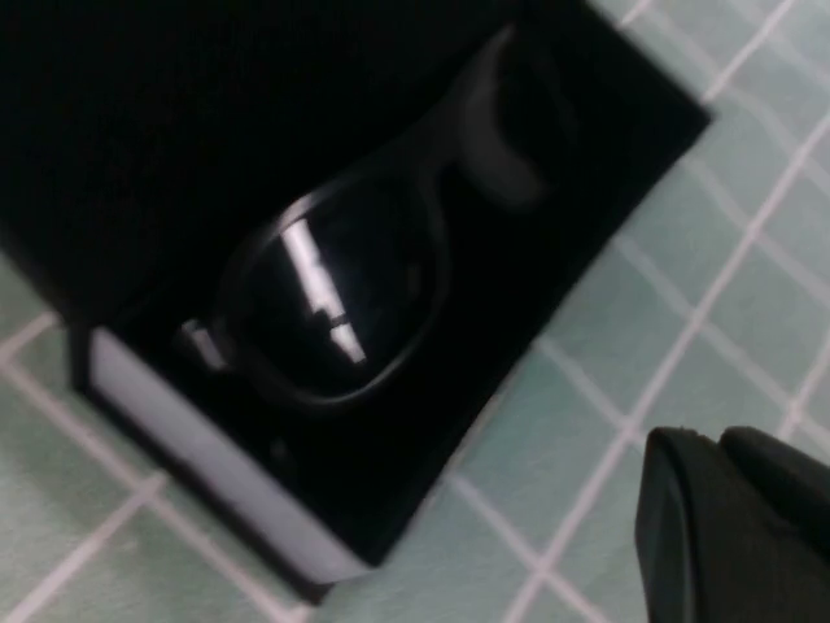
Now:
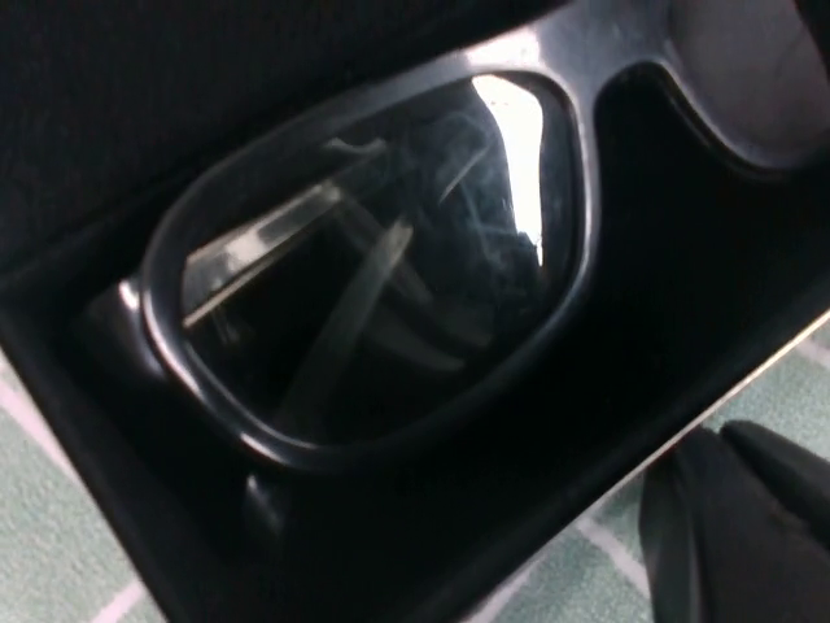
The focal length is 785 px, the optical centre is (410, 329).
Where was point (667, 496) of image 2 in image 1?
on the gripper
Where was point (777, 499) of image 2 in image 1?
on the gripper
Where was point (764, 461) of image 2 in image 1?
on the gripper
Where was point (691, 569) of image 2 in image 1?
on the gripper
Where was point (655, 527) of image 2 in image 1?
on the gripper
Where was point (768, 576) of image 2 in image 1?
on the gripper
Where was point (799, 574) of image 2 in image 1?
on the gripper
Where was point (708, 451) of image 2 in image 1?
on the gripper
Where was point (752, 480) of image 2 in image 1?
on the gripper
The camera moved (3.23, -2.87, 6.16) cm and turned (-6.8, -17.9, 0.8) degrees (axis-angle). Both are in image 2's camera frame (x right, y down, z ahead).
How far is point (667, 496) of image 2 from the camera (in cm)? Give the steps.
Same point in image 1: it moves with the camera, so can't triangulate
Depth by eye ≈ 10.2 cm
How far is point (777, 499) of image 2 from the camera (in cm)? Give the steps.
Same point in image 1: it moves with the camera, so can't triangulate
Depth by eye ≈ 9.1 cm
